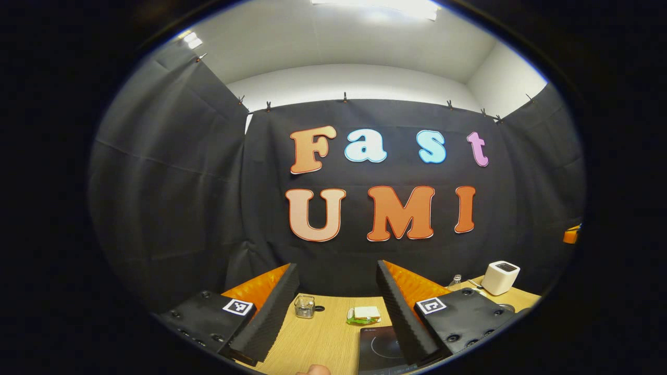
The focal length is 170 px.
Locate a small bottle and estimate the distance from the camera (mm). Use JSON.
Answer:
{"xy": [456, 280], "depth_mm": 379}

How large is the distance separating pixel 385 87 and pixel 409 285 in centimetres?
179.0

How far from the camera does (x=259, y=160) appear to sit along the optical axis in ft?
2.82

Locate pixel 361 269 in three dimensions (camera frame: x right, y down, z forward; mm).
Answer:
(129, 431, 704)

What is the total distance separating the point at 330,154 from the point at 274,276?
0.77m

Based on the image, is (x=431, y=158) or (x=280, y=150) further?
(x=280, y=150)

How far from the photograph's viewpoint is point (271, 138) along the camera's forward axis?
0.89 metres

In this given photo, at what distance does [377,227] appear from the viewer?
28.28 inches

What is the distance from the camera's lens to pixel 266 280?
9.9cm

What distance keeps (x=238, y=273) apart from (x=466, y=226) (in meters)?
1.21

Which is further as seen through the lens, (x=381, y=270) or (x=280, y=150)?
(x=280, y=150)

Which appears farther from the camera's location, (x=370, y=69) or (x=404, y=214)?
(x=370, y=69)

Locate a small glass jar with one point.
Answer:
(305, 306)

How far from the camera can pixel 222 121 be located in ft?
2.04

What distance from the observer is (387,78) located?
1.28 m

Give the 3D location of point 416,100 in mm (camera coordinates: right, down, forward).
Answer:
(552, -678, 874)

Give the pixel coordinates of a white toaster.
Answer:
(500, 277)

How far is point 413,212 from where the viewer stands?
71.3 cm

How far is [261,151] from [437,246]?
3.673ft

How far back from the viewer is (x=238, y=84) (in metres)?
1.56

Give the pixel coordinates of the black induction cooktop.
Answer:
[378,349]

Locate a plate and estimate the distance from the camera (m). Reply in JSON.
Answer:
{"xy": [350, 314], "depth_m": 0.481}
